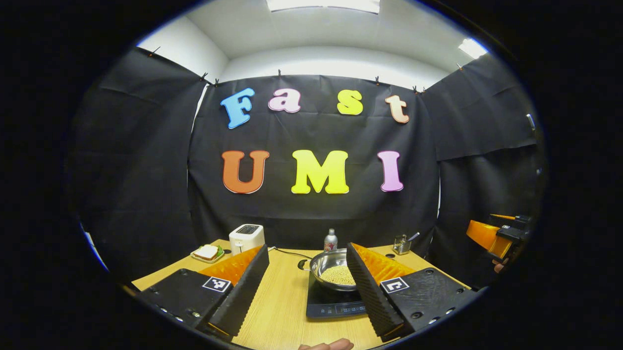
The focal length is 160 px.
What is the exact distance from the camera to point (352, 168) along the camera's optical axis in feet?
3.071

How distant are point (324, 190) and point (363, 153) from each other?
356 millimetres

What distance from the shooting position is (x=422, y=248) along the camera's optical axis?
31.42 inches

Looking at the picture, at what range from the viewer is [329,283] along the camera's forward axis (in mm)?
308

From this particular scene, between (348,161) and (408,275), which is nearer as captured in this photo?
(408,275)

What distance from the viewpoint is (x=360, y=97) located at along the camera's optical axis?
0.979m

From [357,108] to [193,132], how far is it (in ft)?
3.968

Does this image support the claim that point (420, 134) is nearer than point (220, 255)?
No

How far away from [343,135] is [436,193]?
834 millimetres

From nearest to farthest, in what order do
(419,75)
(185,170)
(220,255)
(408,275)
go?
(408,275) → (220,255) → (185,170) → (419,75)

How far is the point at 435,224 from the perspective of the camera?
0.825 meters

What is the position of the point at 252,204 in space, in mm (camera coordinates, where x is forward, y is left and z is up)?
(889, 354, -197)

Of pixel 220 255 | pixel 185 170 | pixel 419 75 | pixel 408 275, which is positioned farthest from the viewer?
pixel 419 75

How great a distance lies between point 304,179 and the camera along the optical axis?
91.6 cm

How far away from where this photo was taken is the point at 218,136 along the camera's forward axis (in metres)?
0.908

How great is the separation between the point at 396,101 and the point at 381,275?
1334 millimetres

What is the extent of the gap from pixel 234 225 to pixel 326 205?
23.29 inches

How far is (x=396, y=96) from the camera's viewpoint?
99.6cm

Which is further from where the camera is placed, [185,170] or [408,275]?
[185,170]

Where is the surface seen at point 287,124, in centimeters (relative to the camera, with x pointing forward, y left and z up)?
(93.6, 15.2, 35.8)

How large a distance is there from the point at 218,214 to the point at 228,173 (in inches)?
12.07

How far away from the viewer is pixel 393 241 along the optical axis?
865mm

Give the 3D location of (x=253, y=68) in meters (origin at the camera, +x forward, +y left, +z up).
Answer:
(1.077, 0.542, 1.121)
